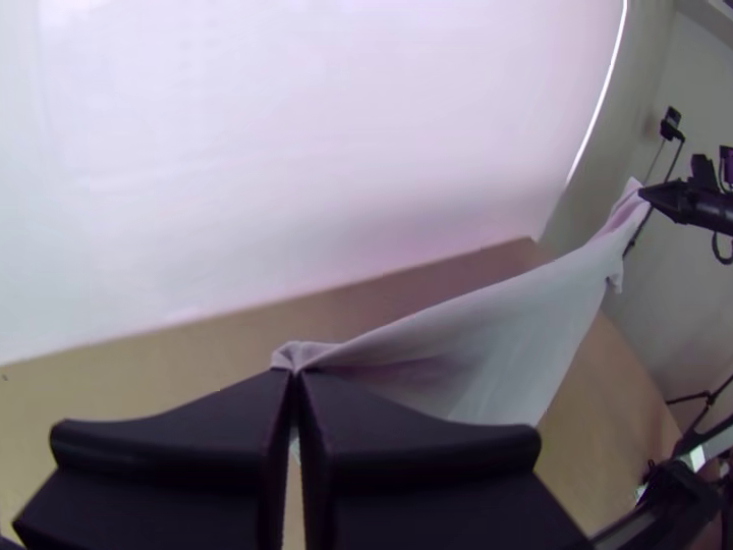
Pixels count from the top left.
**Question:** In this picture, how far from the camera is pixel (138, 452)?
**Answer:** Around 3.2 cm.

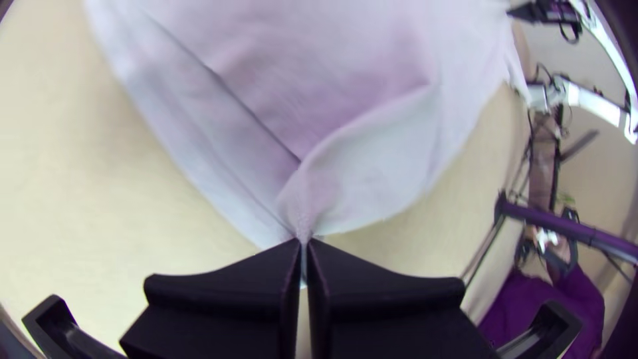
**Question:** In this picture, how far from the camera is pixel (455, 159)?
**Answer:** Around 19.2 cm.

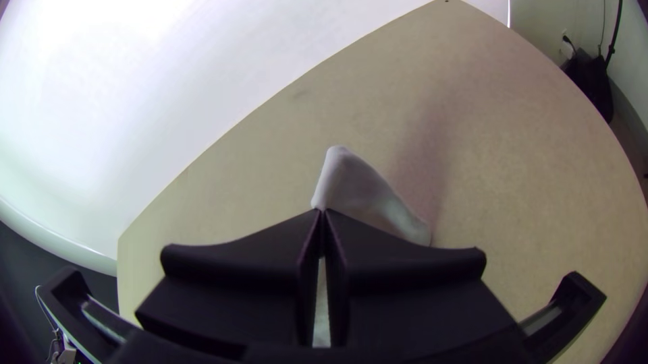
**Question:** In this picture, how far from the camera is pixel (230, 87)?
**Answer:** Around 36.9 cm.

